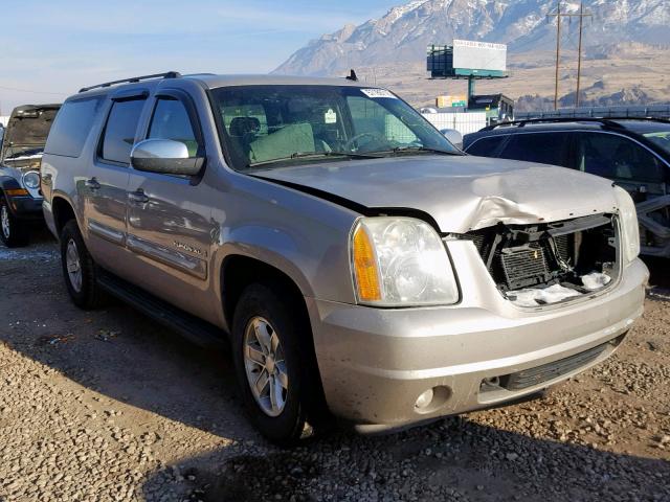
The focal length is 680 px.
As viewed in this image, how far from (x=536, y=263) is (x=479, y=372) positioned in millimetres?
712

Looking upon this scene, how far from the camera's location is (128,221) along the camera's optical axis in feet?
15.2

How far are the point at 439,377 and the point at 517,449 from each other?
2.95 ft

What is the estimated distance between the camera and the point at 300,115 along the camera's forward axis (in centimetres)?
425

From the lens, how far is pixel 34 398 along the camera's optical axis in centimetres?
420

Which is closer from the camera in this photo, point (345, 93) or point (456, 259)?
point (456, 259)

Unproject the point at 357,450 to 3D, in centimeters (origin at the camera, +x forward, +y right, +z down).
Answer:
(341, 11, 101)

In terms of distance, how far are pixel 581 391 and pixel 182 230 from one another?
2.54m

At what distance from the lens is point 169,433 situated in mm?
3652

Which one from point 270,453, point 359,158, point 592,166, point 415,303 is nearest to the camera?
point 415,303

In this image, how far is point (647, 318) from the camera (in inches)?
216

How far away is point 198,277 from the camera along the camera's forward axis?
152 inches

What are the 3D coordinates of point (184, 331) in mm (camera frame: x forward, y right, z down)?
(4086, -908, 484)

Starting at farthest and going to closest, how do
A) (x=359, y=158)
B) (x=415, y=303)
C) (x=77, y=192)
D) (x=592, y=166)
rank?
(x=592, y=166), (x=77, y=192), (x=359, y=158), (x=415, y=303)

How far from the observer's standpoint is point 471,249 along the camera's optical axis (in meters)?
2.90

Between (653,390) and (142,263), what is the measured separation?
3.33 m

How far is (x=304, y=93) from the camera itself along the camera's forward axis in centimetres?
443

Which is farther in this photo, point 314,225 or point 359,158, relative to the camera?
point 359,158

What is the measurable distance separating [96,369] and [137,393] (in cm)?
61

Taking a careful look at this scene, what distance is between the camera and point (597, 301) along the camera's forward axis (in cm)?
317

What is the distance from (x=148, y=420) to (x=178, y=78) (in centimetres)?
221

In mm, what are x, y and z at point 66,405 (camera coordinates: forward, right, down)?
(4078, -1620, 932)
